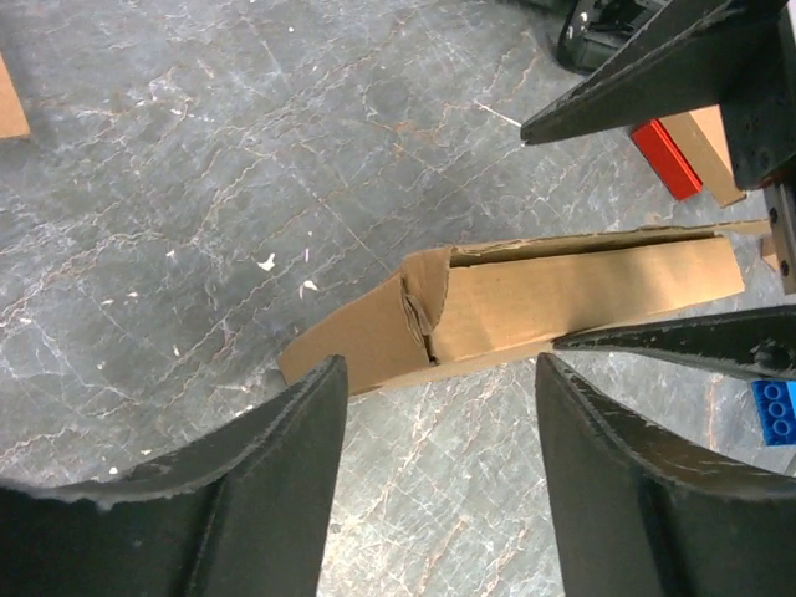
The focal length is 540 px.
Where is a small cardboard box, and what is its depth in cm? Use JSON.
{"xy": [475, 304], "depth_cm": 17.7}
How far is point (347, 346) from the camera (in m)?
0.20
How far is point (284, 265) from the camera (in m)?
0.29
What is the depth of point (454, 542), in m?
0.30
